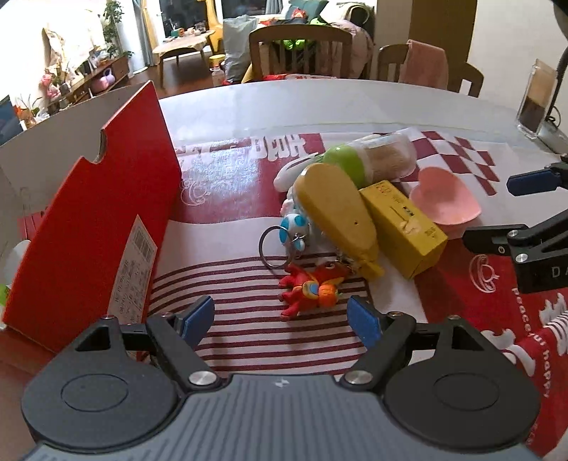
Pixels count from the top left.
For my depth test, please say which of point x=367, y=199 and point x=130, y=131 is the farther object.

Point x=367, y=199

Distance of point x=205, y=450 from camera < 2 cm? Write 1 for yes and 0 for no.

0

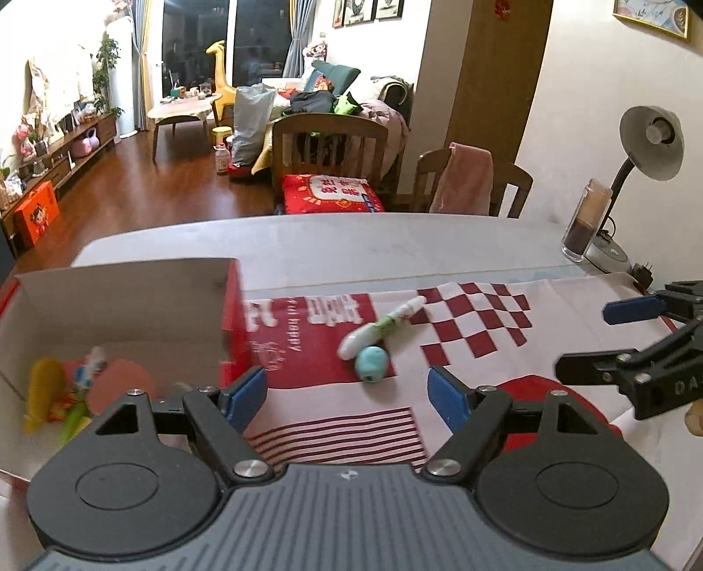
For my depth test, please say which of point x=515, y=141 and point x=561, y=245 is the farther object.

Point x=515, y=141

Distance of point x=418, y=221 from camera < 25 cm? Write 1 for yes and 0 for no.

0

